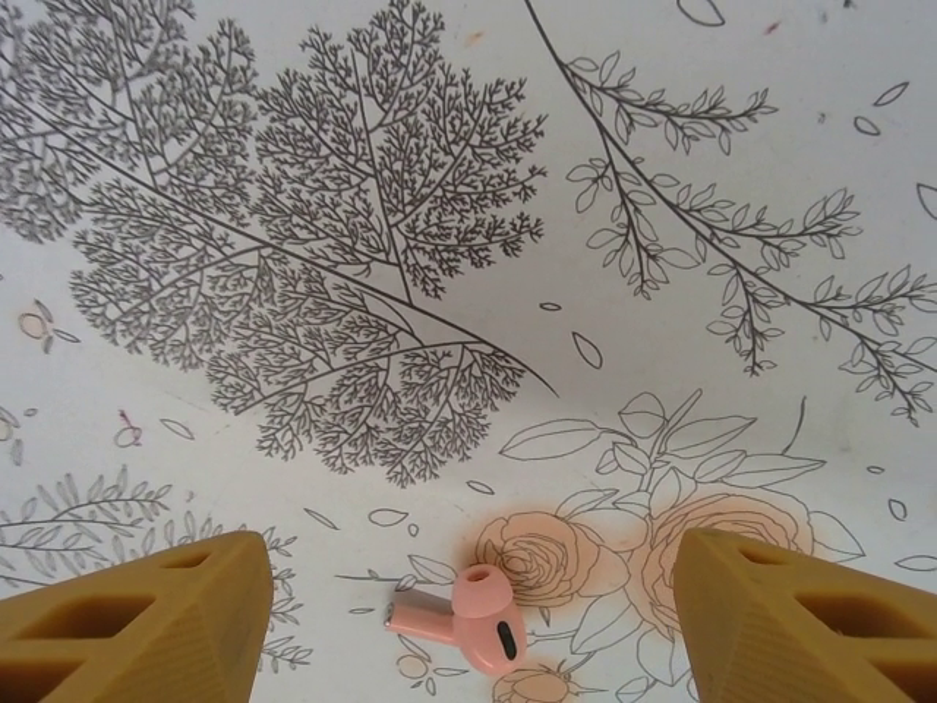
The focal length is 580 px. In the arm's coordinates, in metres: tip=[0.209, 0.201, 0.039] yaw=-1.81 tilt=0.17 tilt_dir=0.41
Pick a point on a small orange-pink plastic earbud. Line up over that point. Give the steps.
Small orange-pink plastic earbud: at (472, 615)
Where the gripper would land: (487, 468)
Offset right in the image: about -0.002 m
Offset up in the image: about -0.029 m
Image right, in the arm's axes = (cos(yaw), sin(yaw)) = (cos(-1.81), sin(-1.81)) = (-0.237, -0.972)
Image up, in the arm's axes = (-sin(yaw), cos(yaw)) = (0.972, -0.237)
Move = offset right * image right + offset up * image up = -0.002 * (-0.237, -0.972) + (-0.029) * (0.972, -0.237) = (-0.028, 0.009) m
New position = tip + move = (0.209, 0.201) + (-0.028, 0.009) = (0.181, 0.210) m
Distance to move = sqrt((-0.028)^2 + 0.009^2) = 0.029 m
Already lined up (within 0.02 m)? 0.029 >= 0.02, so no
